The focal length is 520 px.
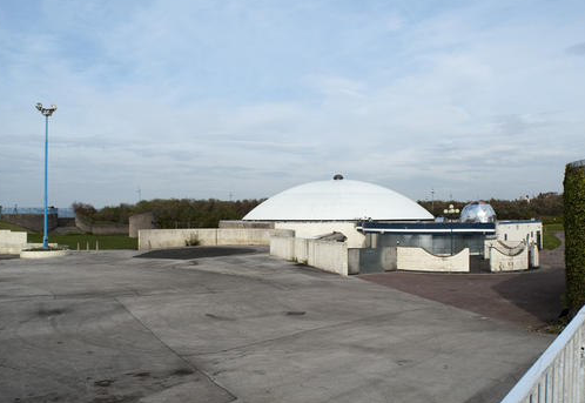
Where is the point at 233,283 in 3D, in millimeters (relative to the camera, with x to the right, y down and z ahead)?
(-2066, 2951, 18791)

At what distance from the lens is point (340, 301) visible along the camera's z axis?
51.2 feet

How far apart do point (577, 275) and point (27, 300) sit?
14.5 metres

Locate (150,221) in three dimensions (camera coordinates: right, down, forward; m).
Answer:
(-14.48, 2.11, 55.35)

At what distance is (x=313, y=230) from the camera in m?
41.9

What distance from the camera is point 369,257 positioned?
2350 centimetres

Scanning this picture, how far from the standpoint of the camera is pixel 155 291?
16.7m

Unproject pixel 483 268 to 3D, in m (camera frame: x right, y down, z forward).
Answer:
(9.38, 3.30, 24.66)

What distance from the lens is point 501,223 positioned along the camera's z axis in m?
40.1

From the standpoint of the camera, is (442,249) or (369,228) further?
(369,228)

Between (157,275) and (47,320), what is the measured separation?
844cm

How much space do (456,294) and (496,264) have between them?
25.5 ft

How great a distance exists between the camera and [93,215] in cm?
8290

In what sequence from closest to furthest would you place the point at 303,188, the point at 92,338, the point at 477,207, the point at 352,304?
the point at 92,338, the point at 352,304, the point at 477,207, the point at 303,188

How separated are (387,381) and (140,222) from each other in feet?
157

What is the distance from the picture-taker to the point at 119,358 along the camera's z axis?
30.5 ft

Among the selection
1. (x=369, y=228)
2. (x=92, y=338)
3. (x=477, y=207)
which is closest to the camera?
(x=92, y=338)

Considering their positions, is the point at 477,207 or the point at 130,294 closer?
the point at 130,294

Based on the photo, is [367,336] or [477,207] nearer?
[367,336]

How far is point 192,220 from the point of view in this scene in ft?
252

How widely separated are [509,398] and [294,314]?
463 inches

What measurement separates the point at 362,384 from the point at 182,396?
2534 millimetres

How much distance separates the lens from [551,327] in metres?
12.0
